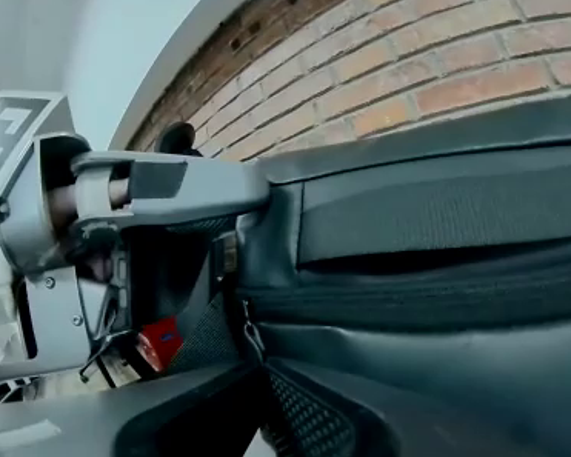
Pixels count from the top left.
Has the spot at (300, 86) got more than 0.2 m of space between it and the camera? yes
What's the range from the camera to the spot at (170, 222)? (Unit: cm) approx. 10.7 cm
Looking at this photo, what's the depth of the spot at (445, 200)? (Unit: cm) approx. 8.4 cm
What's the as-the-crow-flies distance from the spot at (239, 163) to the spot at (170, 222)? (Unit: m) approx. 0.049 m
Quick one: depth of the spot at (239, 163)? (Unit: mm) approx. 124 mm
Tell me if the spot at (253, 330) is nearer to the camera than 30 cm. yes
